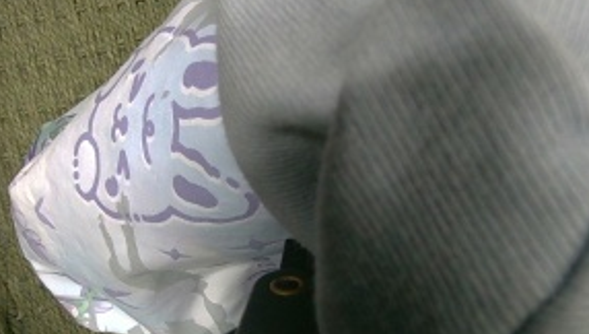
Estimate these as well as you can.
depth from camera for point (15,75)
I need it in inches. 10.9 in.
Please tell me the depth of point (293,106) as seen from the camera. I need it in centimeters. 6.7 cm.
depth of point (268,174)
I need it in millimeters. 75 mm.
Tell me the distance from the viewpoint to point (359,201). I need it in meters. 0.061 m.
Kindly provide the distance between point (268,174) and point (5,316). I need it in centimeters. 26.5 cm.
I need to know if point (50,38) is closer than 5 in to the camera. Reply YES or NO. NO.
